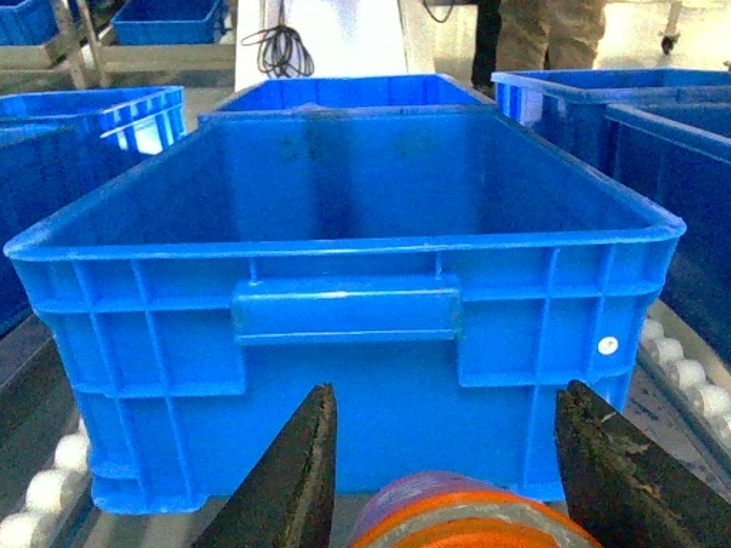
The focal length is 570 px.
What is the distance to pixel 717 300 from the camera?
464mm

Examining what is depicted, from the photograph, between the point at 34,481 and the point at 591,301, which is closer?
the point at 591,301

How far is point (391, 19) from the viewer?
135.8 centimetres

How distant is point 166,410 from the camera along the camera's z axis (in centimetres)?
28.7

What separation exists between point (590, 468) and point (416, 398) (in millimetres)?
208

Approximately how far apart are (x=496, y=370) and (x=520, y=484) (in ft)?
0.259

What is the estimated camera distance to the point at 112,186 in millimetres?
369

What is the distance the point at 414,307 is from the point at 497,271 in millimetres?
42

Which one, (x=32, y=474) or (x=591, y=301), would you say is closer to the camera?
(x=591, y=301)

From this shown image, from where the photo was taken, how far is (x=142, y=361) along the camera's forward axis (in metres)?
0.275

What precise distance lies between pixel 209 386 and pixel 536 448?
0.569 feet

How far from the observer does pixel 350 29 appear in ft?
4.449

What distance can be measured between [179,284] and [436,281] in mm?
114

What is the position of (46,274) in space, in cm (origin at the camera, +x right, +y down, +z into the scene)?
(-14.4, 0.0, 25.9)

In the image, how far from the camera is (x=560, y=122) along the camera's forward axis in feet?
2.418

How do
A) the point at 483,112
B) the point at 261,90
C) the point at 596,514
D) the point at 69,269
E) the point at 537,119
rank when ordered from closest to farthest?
the point at 596,514, the point at 69,269, the point at 483,112, the point at 537,119, the point at 261,90

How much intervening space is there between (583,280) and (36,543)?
12.99 inches

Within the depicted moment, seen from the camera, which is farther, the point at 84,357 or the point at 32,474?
the point at 32,474

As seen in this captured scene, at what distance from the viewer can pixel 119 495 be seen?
313mm

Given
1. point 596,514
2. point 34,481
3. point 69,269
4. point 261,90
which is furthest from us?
point 261,90

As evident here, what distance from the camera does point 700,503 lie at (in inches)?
2.59

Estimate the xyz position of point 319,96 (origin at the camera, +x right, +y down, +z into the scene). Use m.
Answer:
(-0.083, -0.315, 1.029)

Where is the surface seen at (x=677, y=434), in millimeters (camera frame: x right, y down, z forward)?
(193, 100, 348)
